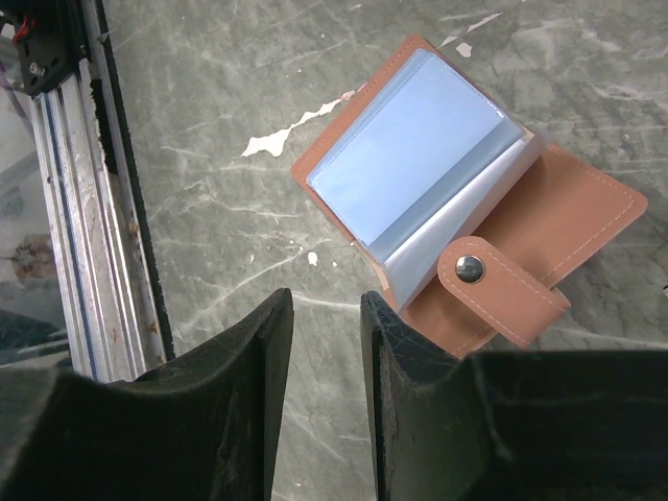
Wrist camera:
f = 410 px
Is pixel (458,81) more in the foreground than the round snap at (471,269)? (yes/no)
No
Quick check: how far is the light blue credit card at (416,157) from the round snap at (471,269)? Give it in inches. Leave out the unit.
3.6
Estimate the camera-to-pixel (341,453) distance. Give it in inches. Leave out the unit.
9.4
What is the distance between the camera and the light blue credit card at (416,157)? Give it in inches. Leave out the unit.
8.3
